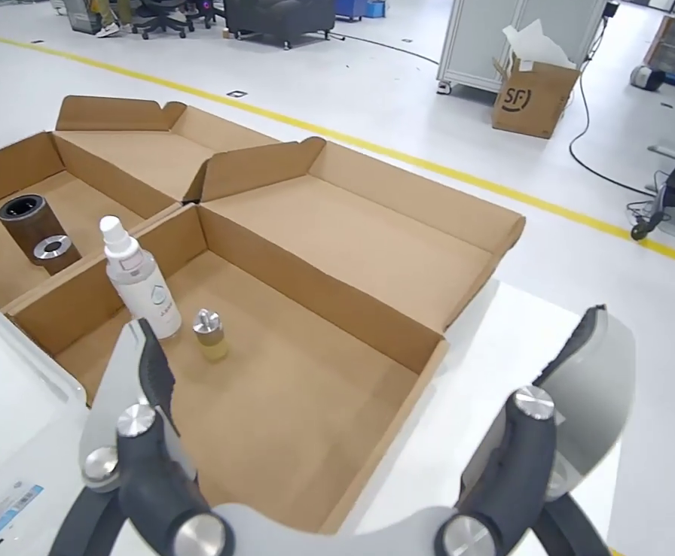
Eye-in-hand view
- Between the surface at column 118, row 23 and the white spray bottle at pixel column 137, row 282, what's the distance?
- 461.9 cm
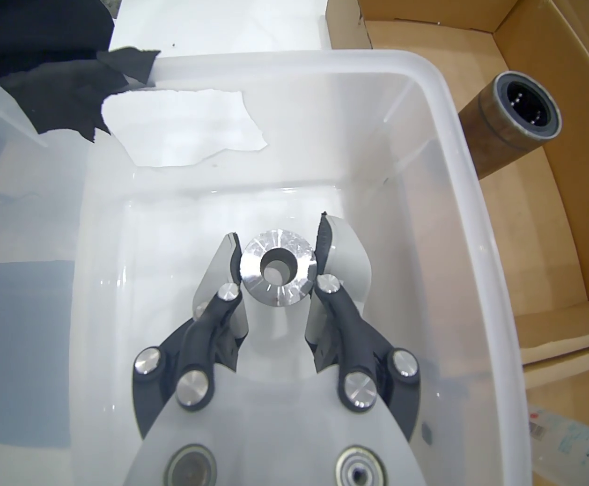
- Between the surface at column 193, row 350 and the round bore at pixel column 280, row 291, what's the distance?
- 4.5 cm
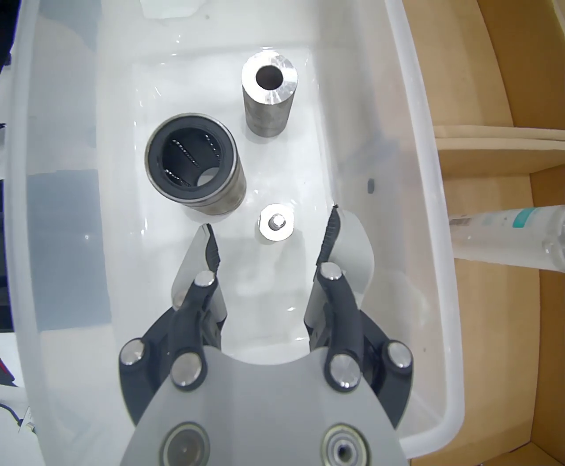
- Between the surface at column 483, row 276 and the black-lined bearing at pixel column 194, row 173, what's the distance?
- 28.4 cm
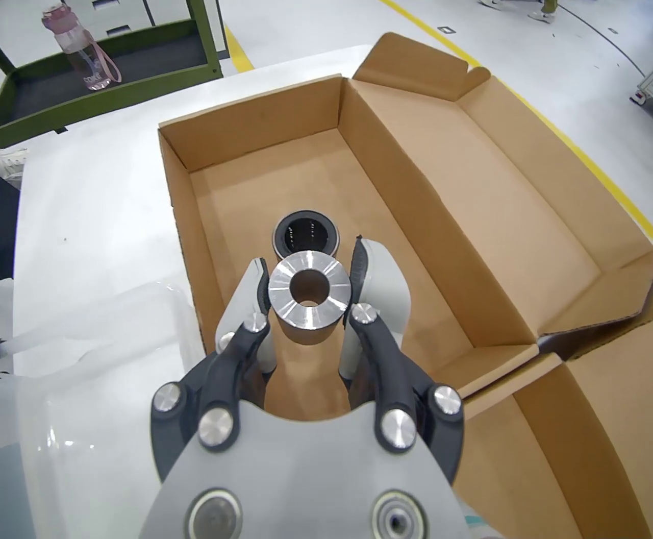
- Between the brown cardboard box at pixel column 235, row 198 and the black cylindrical bearing at pixel column 279, row 236, what's the distance?
- 12.6 cm
